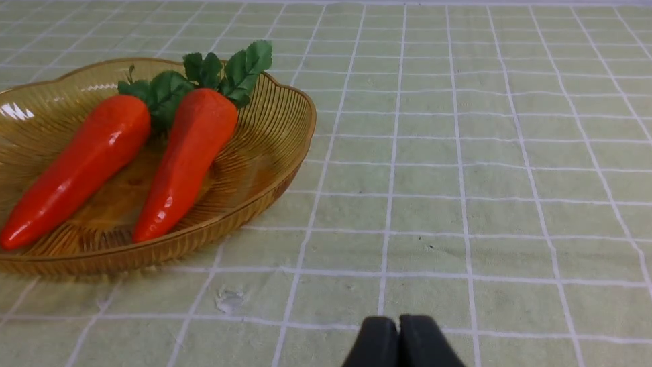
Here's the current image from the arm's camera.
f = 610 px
> Has the point at (x=587, y=190) got more than 20 cm of space between it and the camera? True or false?
True.
> What's the distance to the point at (x=194, y=78) from the camera position, in cm?
About 48.3 cm.
> Depth check: which is nearer the camera, the point at (x=221, y=79) or the point at (x=343, y=62)?
The point at (x=221, y=79).
> is the camera less than 81 cm away from the point at (x=345, y=149)
True or false?
True.
> Find the distance between the point at (x=66, y=7) and the camera. (Unit: cm)
About 75.9 cm.
> Checking: how far is the point at (x=261, y=163) from my camera right now, in cm?
About 43.4 cm.
> What distance is there between the point at (x=587, y=190) and the point at (x=261, y=163), in cm?
About 22.3 cm.
> Estimate the true distance between the point at (x=345, y=149) and the point at (x=221, y=79). (Unit: cm)
About 11.1 cm.
